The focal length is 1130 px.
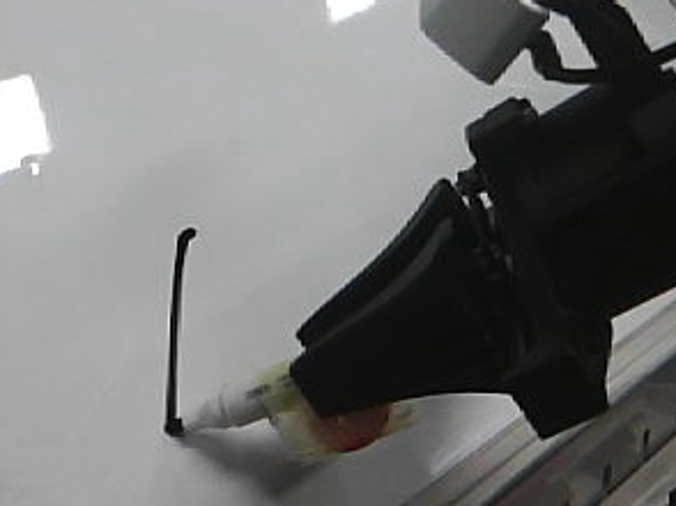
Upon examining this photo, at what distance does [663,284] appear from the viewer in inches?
12.78

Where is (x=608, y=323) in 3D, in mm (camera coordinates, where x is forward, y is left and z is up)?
(329, -77, -20)

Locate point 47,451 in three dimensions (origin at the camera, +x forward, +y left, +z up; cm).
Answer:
(36.3, 9.5, -6.5)

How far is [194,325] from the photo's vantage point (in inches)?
16.17

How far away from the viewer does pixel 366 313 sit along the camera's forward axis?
343mm

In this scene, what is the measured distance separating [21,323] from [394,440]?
0.475 feet

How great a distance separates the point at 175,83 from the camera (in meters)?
0.458

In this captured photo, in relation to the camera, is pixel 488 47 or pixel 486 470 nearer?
pixel 488 47

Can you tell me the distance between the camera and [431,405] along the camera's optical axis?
0.441 metres

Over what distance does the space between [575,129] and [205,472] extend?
0.168 metres

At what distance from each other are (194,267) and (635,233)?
0.564 ft

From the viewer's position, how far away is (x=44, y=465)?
36.1 centimetres

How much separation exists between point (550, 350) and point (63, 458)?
0.556 ft

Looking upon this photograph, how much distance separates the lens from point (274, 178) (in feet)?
1.505

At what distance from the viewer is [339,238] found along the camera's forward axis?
0.459 metres

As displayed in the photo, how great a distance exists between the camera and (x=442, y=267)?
329 mm

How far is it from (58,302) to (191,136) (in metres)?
0.095

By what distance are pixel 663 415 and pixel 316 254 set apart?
0.989 feet

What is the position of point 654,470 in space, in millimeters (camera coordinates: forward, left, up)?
(654, -179, -124)
